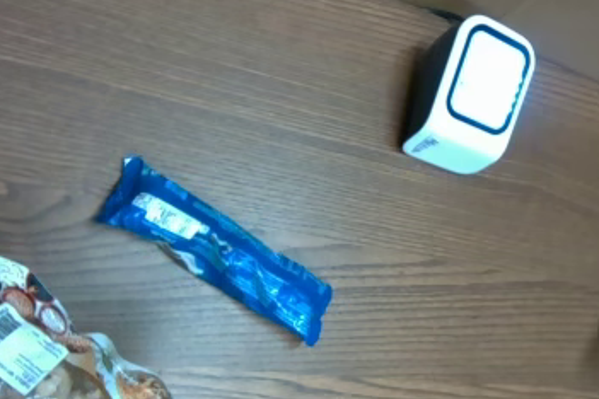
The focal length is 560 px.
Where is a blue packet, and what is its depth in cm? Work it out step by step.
Pixel: (152, 208)
Edge pixels: (116, 188), (325, 310)
Size in pixels = √((325 - 116)² + (310 - 188)²) = 242 px
True size ≈ 18.5 cm
Distance from the camera = focal length × true size / size in pixels = 560 × 18.5 / 242 = 42.8 cm
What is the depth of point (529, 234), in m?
0.617
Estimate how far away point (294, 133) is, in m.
0.492
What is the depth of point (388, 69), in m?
0.542
